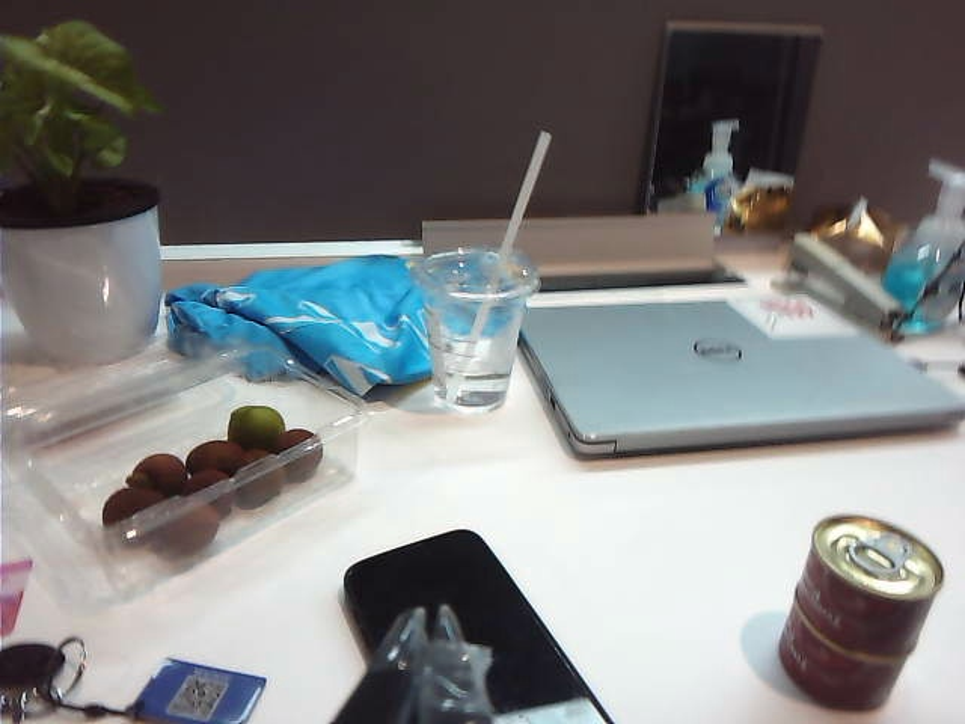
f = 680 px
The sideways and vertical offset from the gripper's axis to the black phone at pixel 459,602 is 11 mm left and 196 mm down.
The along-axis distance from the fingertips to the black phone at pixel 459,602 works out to 182 mm.
